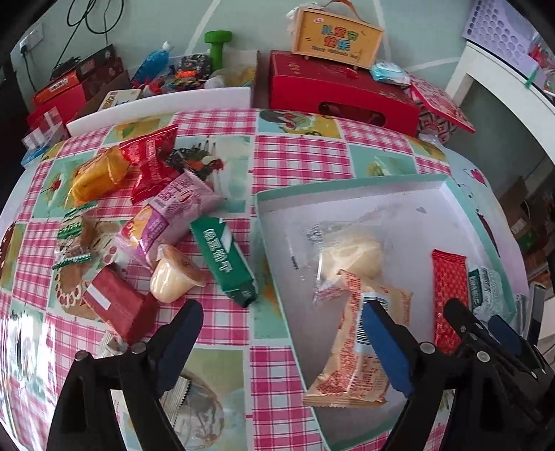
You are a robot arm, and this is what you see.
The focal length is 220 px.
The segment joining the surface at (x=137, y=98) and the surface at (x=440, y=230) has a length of 642 mm.
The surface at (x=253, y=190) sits 246 mm from the camera.
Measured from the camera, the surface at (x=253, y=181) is 251 mm away.
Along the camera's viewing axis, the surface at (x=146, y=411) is 38 mm out.
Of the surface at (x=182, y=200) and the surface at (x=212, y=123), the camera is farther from the surface at (x=212, y=123).
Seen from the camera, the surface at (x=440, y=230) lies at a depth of 237 mm.
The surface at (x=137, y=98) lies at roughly 385 mm from the camera.
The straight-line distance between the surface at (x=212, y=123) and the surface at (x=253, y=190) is 133 mm.
